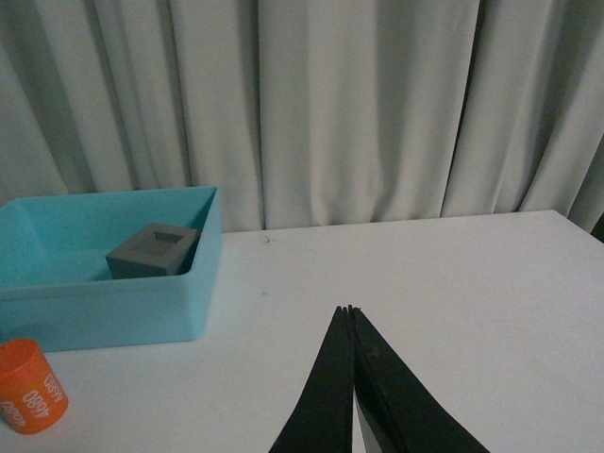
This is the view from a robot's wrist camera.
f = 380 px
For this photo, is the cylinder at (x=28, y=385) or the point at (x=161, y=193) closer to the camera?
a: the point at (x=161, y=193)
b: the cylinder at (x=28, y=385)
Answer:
b
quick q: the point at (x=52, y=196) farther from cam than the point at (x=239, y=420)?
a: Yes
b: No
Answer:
a
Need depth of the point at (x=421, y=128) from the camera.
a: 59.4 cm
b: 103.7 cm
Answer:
a
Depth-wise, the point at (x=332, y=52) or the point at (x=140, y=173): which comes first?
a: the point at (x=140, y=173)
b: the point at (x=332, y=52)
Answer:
b
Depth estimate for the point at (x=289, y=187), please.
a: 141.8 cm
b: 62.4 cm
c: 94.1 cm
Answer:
b
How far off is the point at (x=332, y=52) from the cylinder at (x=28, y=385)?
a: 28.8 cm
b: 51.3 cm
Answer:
b
